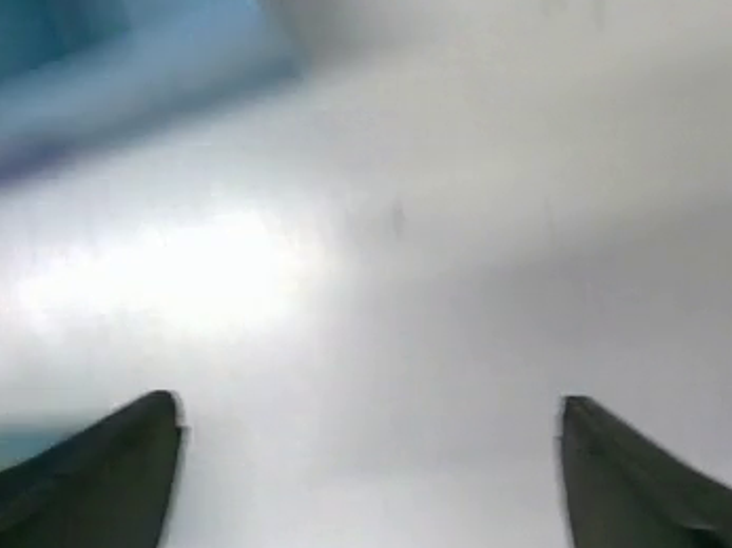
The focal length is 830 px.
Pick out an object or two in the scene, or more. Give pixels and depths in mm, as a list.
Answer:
- light blue bin (74, 9): 261 mm

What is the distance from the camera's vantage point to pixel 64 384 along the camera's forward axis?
275mm

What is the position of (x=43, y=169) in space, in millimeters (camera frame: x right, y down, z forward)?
(-103, -33, 269)

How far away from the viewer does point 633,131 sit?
0.25m

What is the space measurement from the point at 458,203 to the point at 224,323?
0.275 ft

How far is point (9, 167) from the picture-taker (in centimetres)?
26.8

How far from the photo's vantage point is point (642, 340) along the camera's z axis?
0.836 ft

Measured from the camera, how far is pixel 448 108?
255 mm

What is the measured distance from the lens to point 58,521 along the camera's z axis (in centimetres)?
10.5

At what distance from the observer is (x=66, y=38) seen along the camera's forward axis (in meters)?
0.26

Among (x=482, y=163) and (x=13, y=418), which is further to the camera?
(x=13, y=418)

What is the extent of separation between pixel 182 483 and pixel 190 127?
0.380ft

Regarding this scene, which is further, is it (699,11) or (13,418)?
(13,418)

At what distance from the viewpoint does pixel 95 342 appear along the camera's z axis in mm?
272

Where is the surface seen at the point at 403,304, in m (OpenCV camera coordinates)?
(0.012, 0.010, 0.261)

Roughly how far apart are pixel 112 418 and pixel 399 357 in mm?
143

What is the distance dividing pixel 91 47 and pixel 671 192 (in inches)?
7.25
